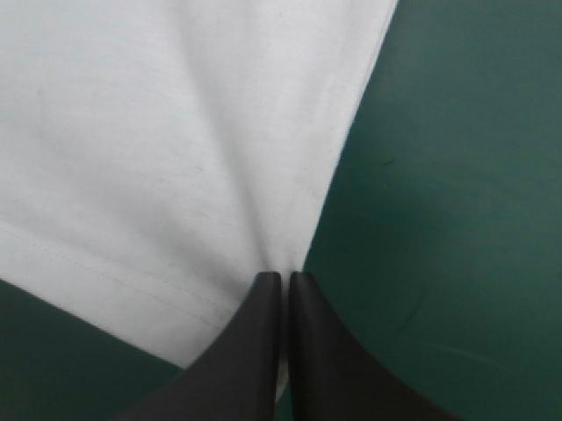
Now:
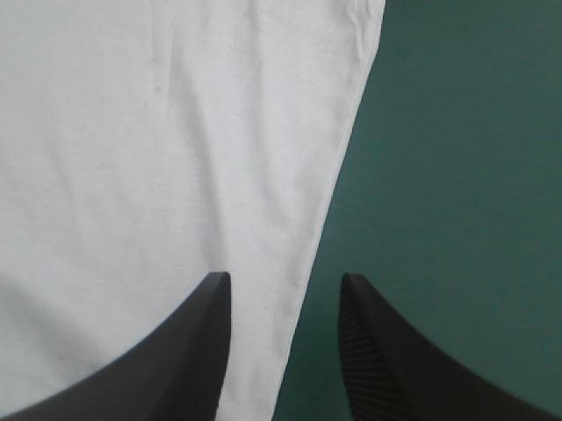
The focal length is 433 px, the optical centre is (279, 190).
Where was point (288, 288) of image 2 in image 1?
[370, 19]
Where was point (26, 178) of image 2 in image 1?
out of view
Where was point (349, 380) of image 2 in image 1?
on the gripper
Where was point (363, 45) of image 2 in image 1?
out of view
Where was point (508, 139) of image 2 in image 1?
out of view
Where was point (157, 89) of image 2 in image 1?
out of view
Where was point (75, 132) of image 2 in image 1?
out of view
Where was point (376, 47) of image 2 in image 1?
out of view
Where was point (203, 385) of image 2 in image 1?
on the gripper
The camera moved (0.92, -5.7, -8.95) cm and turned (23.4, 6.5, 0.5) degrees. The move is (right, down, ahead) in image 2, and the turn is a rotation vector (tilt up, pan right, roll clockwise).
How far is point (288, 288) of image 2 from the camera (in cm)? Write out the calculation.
In image 1: (370, 19)
Lens distortion: small
With the camera's turn undone = (370, 19) rotated by (-23.4, -6.5, -0.5) degrees = (314, 205)
Disparity in y = 205 - 288 = -83 px
Pixels from centre = 205 - 190 = 15 px
Depth = (focal length · move down - pixels from centre · move ahead) / disparity = (433 · (-5.7) - 15 · (-8.95)) / (-83) = (-2468.1 - (-134.25)) / (-83) = -2333.85 / (-83) = 28.1 cm
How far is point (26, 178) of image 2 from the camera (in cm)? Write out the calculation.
In image 1: out of view, so can't triangulate
Depth ≈ 31.2 cm
